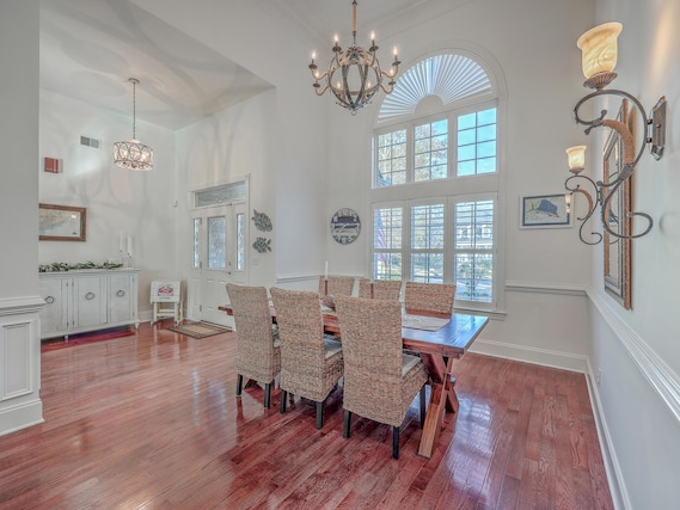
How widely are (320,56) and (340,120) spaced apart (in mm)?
1059

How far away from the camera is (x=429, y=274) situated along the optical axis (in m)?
4.34

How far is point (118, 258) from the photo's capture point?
5.18 m

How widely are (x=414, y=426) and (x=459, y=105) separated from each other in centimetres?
382

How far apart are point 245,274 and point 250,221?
818 millimetres

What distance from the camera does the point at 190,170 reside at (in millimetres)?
5687

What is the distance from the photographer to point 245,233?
15.7 feet

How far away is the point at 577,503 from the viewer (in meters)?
1.68

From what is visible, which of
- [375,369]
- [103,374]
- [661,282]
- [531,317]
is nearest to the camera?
[661,282]

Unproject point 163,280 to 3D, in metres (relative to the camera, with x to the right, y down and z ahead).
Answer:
(-3.20, 0.45, 5.58)

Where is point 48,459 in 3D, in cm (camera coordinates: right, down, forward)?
(-180, 126, 188)

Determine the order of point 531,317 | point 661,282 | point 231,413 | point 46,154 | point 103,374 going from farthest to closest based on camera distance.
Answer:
point 46,154, point 531,317, point 103,374, point 231,413, point 661,282

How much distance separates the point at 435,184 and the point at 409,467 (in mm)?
3399

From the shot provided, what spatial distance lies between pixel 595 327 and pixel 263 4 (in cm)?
526

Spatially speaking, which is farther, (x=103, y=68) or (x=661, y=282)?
(x=103, y=68)

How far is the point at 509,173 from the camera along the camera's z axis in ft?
12.5

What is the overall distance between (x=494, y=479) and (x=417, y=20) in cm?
524

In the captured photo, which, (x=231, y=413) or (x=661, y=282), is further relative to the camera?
(x=231, y=413)

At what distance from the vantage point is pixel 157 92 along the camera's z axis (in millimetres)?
4540

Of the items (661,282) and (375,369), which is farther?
(375,369)

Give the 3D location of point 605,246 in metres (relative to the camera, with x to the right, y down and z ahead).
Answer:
(1.94, -0.06, 2.37)

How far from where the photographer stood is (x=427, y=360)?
2197 millimetres

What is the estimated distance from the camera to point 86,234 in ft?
15.8
